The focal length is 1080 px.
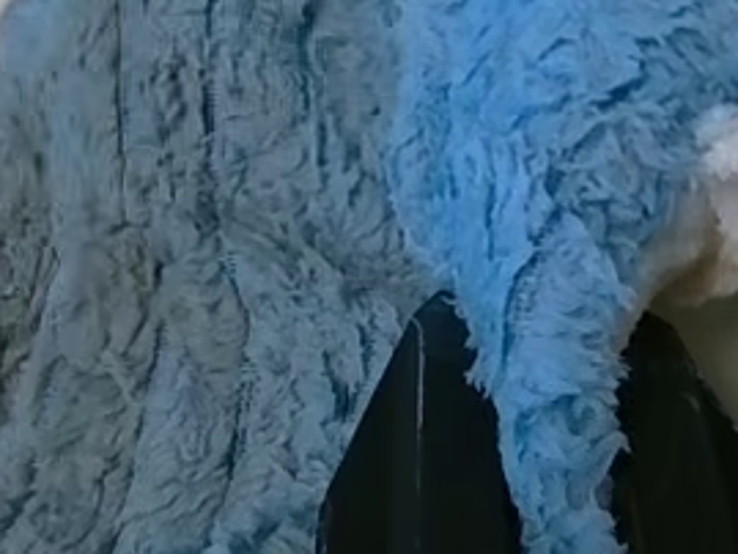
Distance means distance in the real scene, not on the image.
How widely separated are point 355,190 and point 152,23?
0.032 metres

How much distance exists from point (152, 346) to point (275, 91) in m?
0.032

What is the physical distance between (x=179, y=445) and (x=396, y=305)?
0.089 feet

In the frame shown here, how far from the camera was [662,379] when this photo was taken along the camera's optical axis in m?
0.097

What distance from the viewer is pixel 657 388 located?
9.6cm

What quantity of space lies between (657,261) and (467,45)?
31mm

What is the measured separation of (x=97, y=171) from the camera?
12.7cm

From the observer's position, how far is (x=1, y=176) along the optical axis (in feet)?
0.437

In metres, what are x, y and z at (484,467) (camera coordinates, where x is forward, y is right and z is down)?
(0.090, 0.010, 0.016)

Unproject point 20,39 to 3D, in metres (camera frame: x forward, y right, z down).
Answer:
(0.136, -0.043, -0.030)

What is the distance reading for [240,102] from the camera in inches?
4.92

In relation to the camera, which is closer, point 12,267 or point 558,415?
point 558,415

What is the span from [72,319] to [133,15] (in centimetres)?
3.7

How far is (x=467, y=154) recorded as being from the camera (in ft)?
0.353

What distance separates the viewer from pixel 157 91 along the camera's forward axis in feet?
0.417

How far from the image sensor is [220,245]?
0.122 m

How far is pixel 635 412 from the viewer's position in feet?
0.309

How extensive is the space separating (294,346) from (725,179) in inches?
1.90

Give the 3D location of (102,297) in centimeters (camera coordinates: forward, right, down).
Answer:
(12.3, -2.9, 0.2)

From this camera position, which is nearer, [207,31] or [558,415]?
[558,415]
